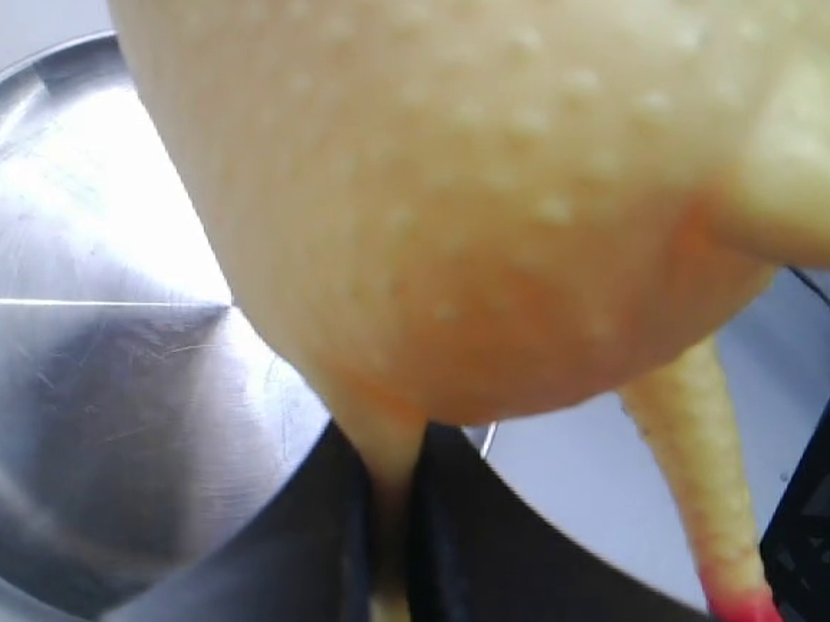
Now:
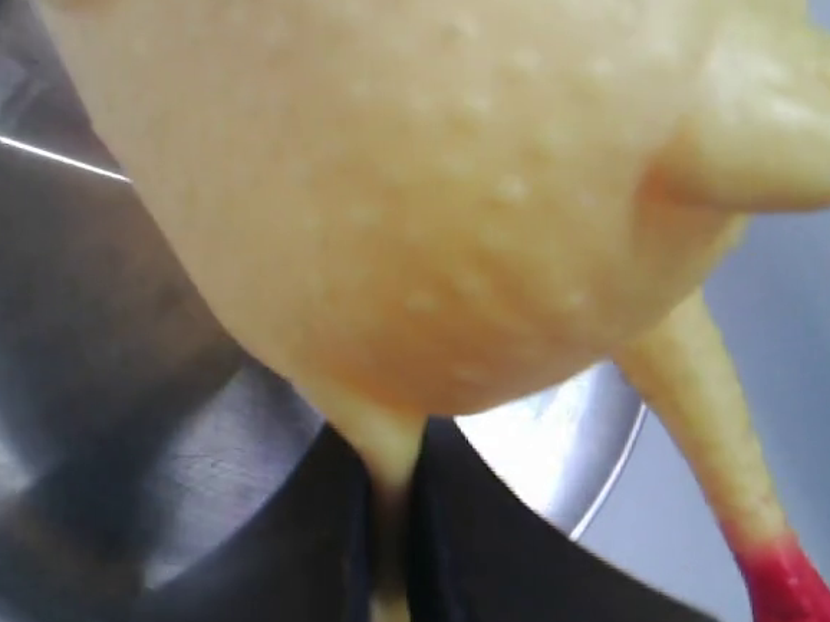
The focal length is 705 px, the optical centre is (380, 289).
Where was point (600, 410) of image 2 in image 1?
hidden
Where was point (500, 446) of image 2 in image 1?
hidden
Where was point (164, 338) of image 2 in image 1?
[120, 399]
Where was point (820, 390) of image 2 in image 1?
hidden
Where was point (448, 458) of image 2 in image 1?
on the gripper
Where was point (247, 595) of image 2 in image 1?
on the gripper
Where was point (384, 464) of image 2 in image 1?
moved
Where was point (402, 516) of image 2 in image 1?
on the gripper
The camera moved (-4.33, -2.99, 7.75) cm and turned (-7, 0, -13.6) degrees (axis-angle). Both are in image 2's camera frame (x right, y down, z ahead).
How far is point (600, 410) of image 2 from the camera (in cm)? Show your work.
In image 1: hidden, so can't triangulate
Estimated depth ≈ 25.7 cm
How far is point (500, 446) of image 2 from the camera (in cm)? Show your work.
In image 1: hidden, so can't triangulate
Estimated depth ≈ 24.2 cm
